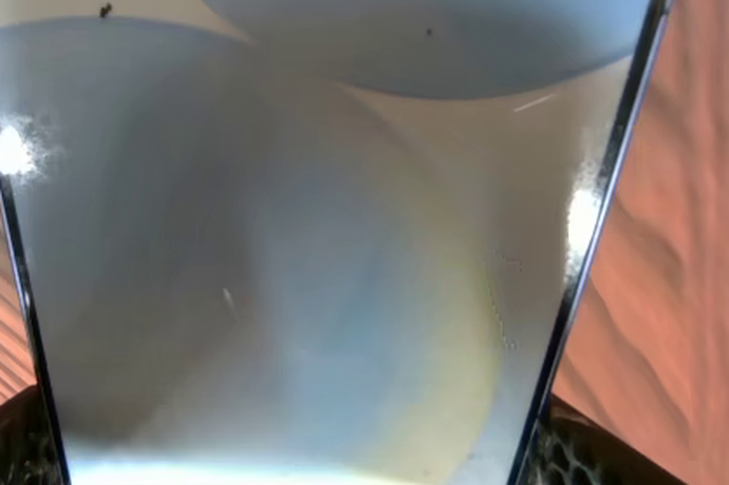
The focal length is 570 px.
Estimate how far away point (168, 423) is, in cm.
8.5
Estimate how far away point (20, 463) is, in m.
0.078
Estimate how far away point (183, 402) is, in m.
0.083
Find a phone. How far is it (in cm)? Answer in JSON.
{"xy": [311, 88], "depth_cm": 6.6}
